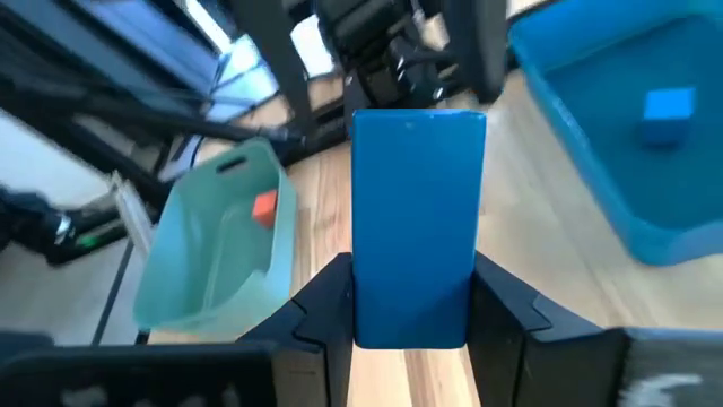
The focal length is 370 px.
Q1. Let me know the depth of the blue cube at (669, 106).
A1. 27.9 cm.

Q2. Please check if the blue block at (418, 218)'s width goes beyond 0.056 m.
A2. No.

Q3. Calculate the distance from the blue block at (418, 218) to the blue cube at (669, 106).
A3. 30.3 cm.

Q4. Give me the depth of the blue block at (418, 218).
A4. 8.5 cm.

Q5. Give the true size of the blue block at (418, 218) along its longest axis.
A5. 5.9 cm.

